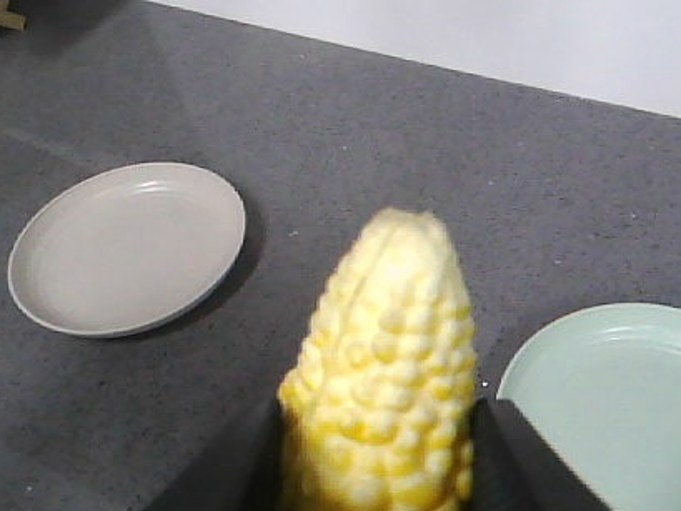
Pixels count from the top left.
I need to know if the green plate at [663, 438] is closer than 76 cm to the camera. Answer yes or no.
yes
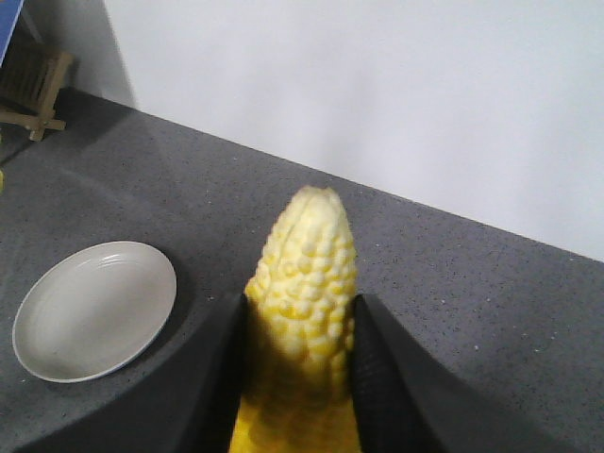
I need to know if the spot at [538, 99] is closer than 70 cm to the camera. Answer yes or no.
yes
